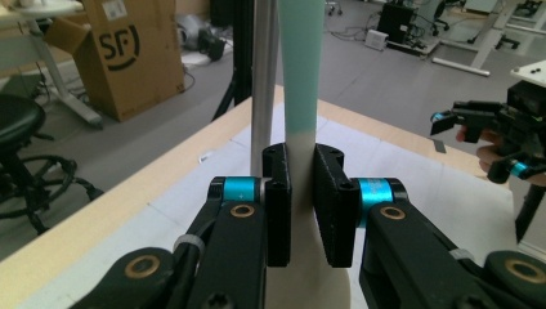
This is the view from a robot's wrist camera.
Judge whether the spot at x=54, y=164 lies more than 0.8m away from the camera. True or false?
true
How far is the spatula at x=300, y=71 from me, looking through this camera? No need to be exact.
0.09m
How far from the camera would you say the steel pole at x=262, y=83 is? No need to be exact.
0.24m
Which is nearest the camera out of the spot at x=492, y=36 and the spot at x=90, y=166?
the spot at x=90, y=166
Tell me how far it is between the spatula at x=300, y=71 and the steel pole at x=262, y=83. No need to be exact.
0.16m
